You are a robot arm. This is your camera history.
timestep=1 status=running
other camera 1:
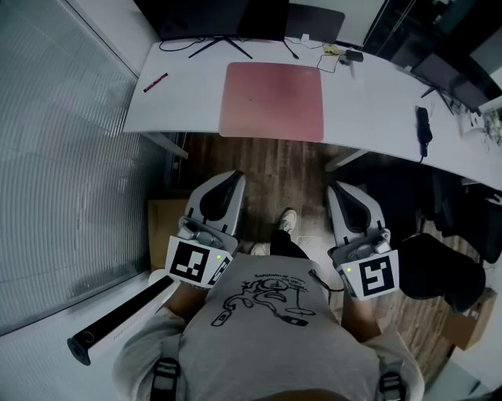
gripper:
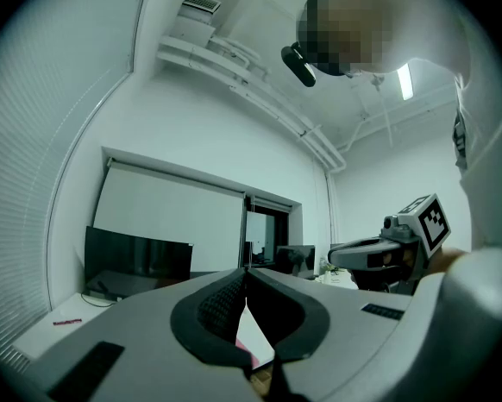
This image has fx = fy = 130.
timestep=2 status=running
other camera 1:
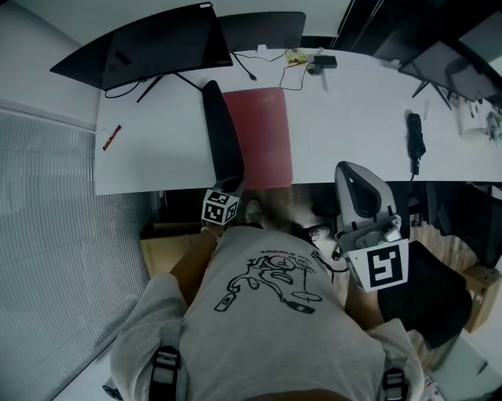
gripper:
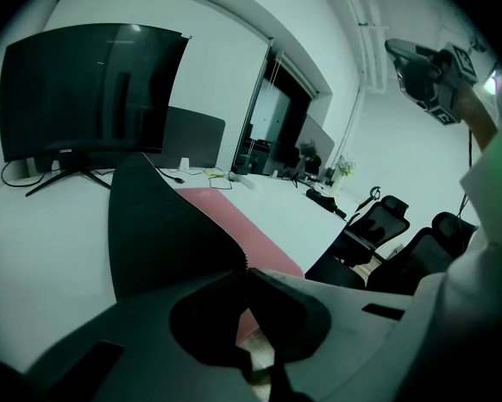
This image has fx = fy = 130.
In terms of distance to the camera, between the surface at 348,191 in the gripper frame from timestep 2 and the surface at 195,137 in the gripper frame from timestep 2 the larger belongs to the surface at 348,191 in the gripper frame from timestep 2.
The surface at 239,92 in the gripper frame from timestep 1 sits 1.29 m from the camera.
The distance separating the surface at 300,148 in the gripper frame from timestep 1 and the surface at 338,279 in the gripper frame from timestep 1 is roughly 2.24 m.
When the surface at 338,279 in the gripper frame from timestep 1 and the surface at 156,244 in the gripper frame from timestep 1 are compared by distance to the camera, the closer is the surface at 156,244 in the gripper frame from timestep 1.
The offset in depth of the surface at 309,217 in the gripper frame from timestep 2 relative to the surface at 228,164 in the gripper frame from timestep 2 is -0.43 m.
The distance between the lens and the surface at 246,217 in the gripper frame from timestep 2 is 0.36 m.
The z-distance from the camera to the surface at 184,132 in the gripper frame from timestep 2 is 0.46 m.
